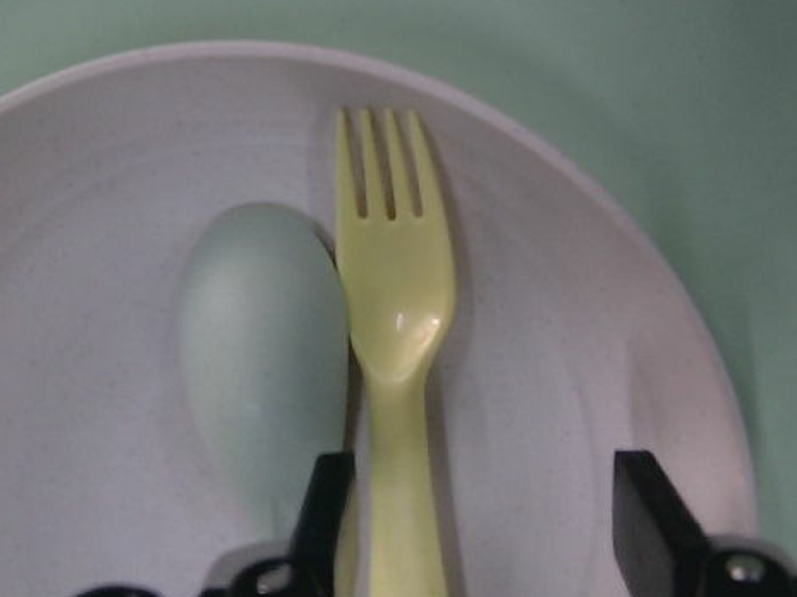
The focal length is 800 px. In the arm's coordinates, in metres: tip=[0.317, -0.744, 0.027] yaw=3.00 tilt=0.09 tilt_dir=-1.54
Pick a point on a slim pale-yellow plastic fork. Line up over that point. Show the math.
Slim pale-yellow plastic fork: at (397, 311)
Where the gripper would land: (480, 468)
Error right in the picture ≈ -0.017 m
Error up in the picture ≈ 0.037 m
Picture right, in the arm's axes = (cos(yaw), sin(yaw)) = (cos(3.00), sin(3.00)) = (-0.990, 0.141)
Picture up, in the arm's axes = (-sin(yaw), cos(yaw)) = (-0.141, -0.990)
Move = error right * picture right + error up * picture up = -0.017 * (-0.990, 0.141) + 0.037 * (-0.141, -0.990) = (0.012, -0.039) m
Goal = tip + move = (0.317, -0.744) + (0.012, -0.039) = (0.329, -0.783) m
Distance to move = sqrt(0.012^2 + (-0.039)^2) = 0.041 m
Lined up before the move (within 0.02 m)? 0.041 >= 0.02, so no
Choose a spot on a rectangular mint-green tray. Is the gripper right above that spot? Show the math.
Rectangular mint-green tray: at (729, 54)
Where the gripper would land: (480, 468)
Error right in the picture ≈ 0.055 m
Error up in the picture ≈ 0.090 m
Picture right, in the arm's axes = (cos(yaw), sin(yaw)) = (cos(3.00), sin(3.00)) = (-0.990, 0.141)
Picture up, in the arm's axes = (-sin(yaw), cos(yaw)) = (-0.141, -0.990)
Move = error right * picture right + error up * picture up = 0.055 * (-0.990, 0.141) + 0.090 * (-0.141, -0.990) = (-0.067, -0.081) m
Goal = tip + move = (0.317, -0.744) + (-0.067, -0.081) = (0.250, -0.825) m
Distance to move = sqrt((-0.067)^2 + (-0.081)^2) = 0.105 m
Lined up (within 0.02 m)? 0.105 >= 0.02, so no
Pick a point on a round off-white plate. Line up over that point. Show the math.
Round off-white plate: at (43, 364)
Where the gripper would land: (480, 468)
Error right in the picture ≈ -0.096 m
Error up in the picture ≈ 0.026 m
Picture right, in the arm's axes = (cos(yaw), sin(yaw)) = (cos(3.00), sin(3.00)) = (-0.990, 0.141)
Picture up, in the arm's axes = (-sin(yaw), cos(yaw)) = (-0.141, -0.990)
Move = error right * picture right + error up * picture up = -0.096 * (-0.990, 0.141) + 0.026 * (-0.141, -0.990) = (0.091, -0.039) m
Goal = tip + move = (0.317, -0.744) + (0.091, -0.039) = (0.408, -0.783) m
Distance to move = sqrt(0.091^2 + (-0.039)^2) = 0.099 m
Lined up before the move (within 0.02 m)? 0.099 >= 0.02, so no
